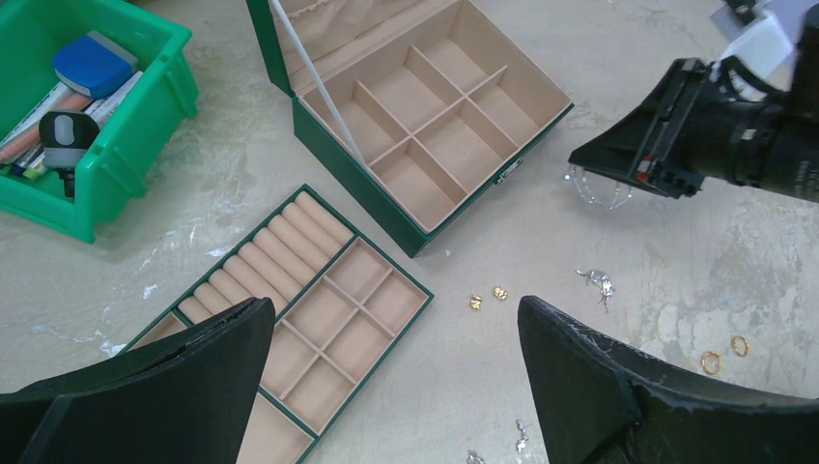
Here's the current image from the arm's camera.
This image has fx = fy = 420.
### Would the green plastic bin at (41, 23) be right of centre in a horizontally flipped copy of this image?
yes

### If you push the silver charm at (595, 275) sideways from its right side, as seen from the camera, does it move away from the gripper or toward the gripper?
toward the gripper

